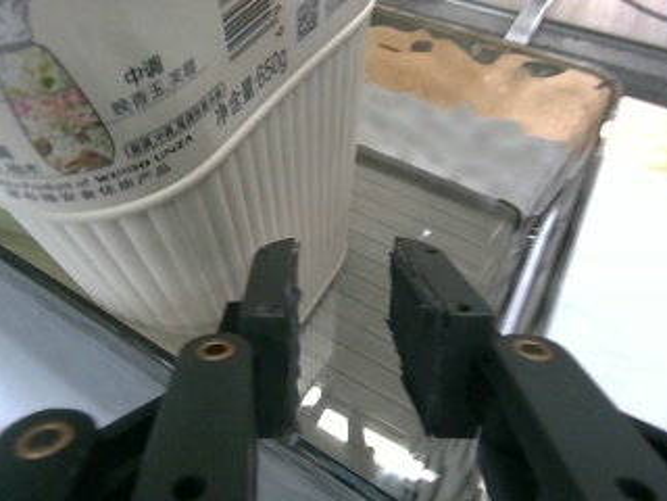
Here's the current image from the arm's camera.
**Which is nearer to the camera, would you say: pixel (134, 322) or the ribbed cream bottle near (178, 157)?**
the ribbed cream bottle near (178, 157)

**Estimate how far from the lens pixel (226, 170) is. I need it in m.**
0.082m

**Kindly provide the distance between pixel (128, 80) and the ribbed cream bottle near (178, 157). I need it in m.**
0.015m

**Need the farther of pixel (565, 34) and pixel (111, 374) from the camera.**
pixel (565, 34)

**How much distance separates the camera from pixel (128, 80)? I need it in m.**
0.055m

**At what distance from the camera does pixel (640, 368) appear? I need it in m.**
0.182m

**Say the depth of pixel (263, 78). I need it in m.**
0.079m

